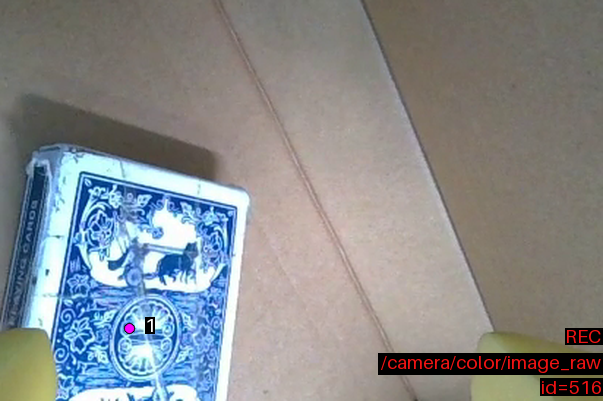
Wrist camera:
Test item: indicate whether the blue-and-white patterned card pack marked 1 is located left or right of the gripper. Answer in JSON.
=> {"answer": "left"}
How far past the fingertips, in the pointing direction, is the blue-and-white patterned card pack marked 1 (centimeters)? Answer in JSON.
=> {"answer_cm": 4.3}
